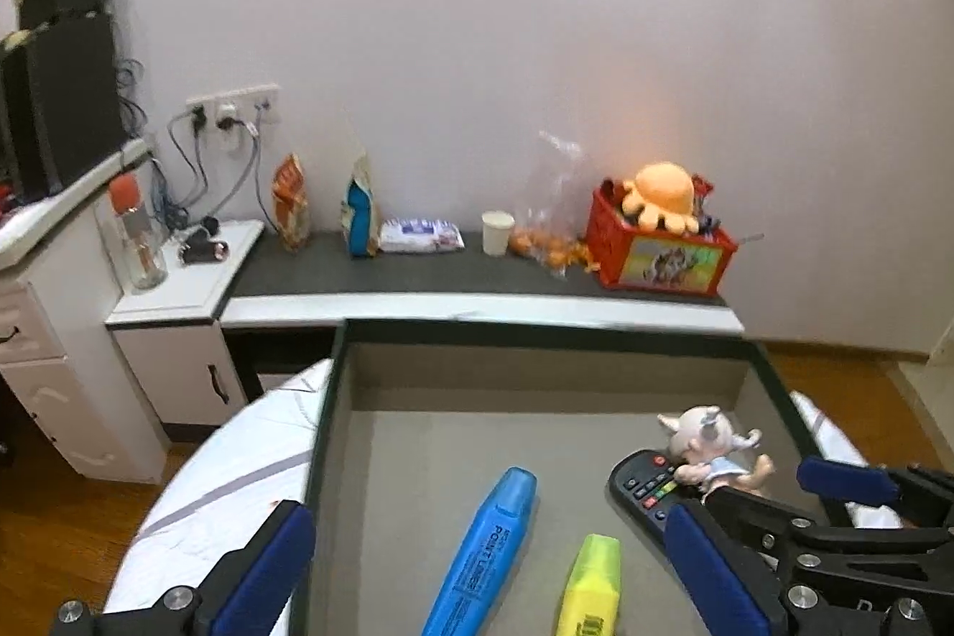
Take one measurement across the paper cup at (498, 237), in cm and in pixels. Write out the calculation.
Real size ≈ 10.8 cm
Edge pixels: (498, 210), (498, 256)
Size in pixels = 256 - 210 = 46 px
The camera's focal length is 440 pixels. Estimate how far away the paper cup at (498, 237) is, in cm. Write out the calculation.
Distance from the camera = focal length * real size / size in pixels = 440 * 10.8 / 46 = 103.3 cm
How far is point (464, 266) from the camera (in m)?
0.964
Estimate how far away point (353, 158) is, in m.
0.911
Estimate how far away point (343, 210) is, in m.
0.898
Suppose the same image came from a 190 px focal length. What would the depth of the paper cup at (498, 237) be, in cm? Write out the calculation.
Distance from the camera = focal length * real size / size in pixels = 190 * 10.8 / 46 = 44.6 cm
